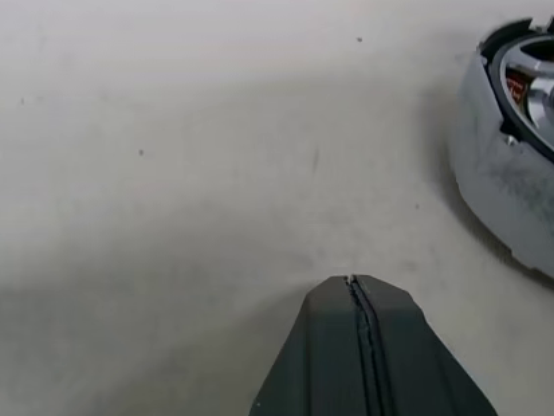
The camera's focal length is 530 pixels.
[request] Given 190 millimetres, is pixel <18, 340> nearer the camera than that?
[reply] yes
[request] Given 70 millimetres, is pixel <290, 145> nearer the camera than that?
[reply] no
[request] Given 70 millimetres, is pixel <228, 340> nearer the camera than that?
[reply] no
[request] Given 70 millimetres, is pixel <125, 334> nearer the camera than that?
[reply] no
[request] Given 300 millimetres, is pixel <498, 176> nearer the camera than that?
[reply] yes
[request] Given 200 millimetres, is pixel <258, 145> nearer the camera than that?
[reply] yes
